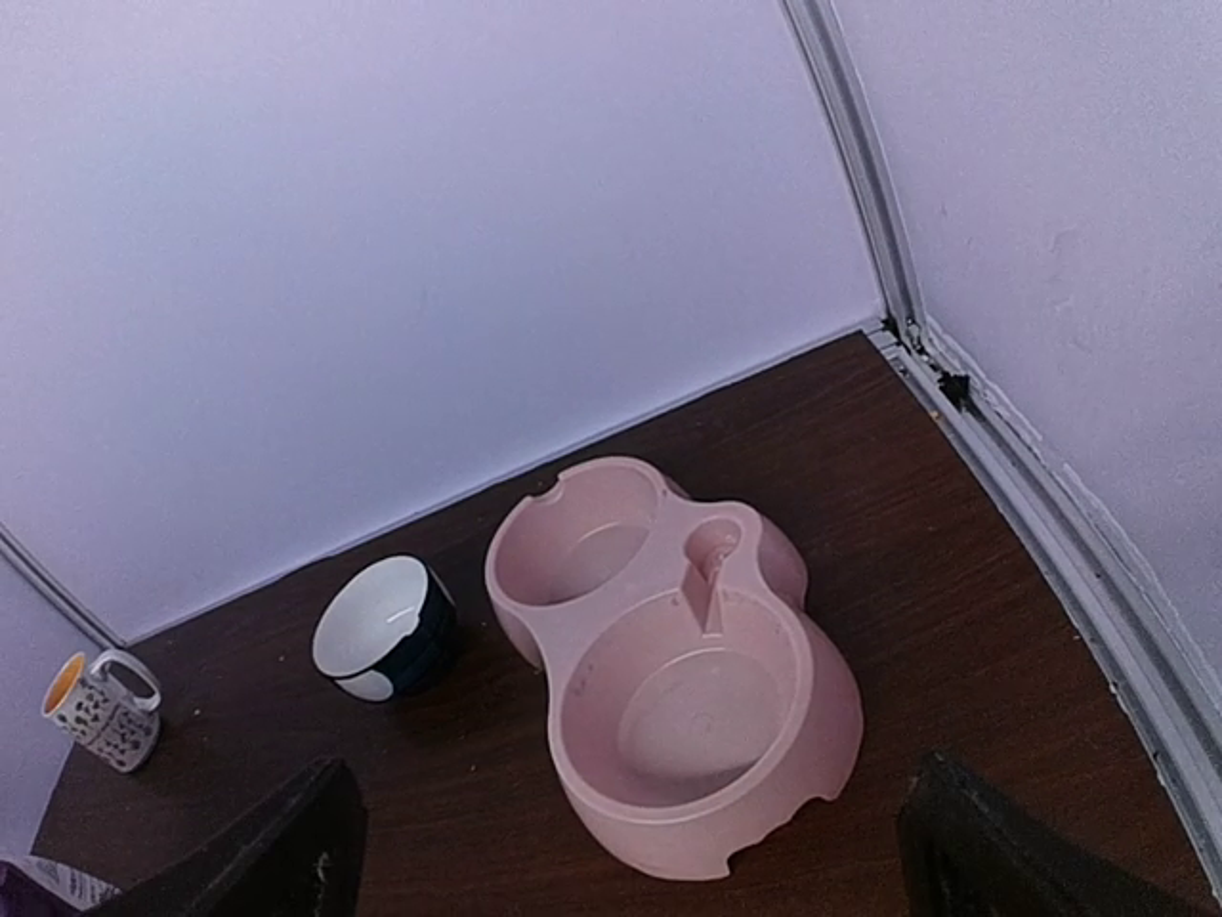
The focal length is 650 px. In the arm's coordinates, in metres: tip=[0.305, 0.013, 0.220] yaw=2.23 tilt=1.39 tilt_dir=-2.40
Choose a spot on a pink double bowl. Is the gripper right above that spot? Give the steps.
Pink double bowl: at (707, 707)
Going straight down, the gripper lands: below the picture
Offset right in the picture: about -0.046 m
Offset up in the picture: about 0.145 m
Picture right, in the arm's axes = (cos(yaw), sin(yaw)) = (cos(2.23), sin(2.23)) = (-0.612, 0.790)
Picture up, in the arm's axes = (-sin(yaw), cos(yaw)) = (-0.790, -0.612)
Move = offset right * picture right + offset up * picture up = -0.046 * (-0.612, 0.790) + 0.145 * (-0.790, -0.612) = (-0.086, -0.125) m
New position = tip + move = (0.305, 0.013) + (-0.086, -0.125) = (0.219, -0.112) m
Length of the move = sqrt((-0.086)^2 + (-0.125)^2) = 0.152 m
Lined up (within 0.02 m)? 0.152 >= 0.02, so no
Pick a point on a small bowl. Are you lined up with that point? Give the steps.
Small bowl: at (358, 629)
Going straight down, the gripper lands: below the picture
Offset right in the picture: about -0.305 m
Offset up in the picture: about 0.255 m
Picture right, in the arm's axes = (cos(yaw), sin(yaw)) = (cos(2.23), sin(2.23)) = (-0.612, 0.790)
Picture up, in the arm's axes = (-sin(yaw), cos(yaw)) = (-0.790, -0.612)
Move = offset right * picture right + offset up * picture up = -0.305 * (-0.612, 0.790) + 0.255 * (-0.790, -0.612) = (-0.015, -0.397) m
New position = tip + move = (0.305, 0.013) + (-0.015, -0.397) = (0.290, -0.384) m
Length of the move = sqrt((-0.015)^2 + (-0.397)^2) = 0.397 m
Lined up (within 0.02 m)? 0.397 >= 0.02, so no
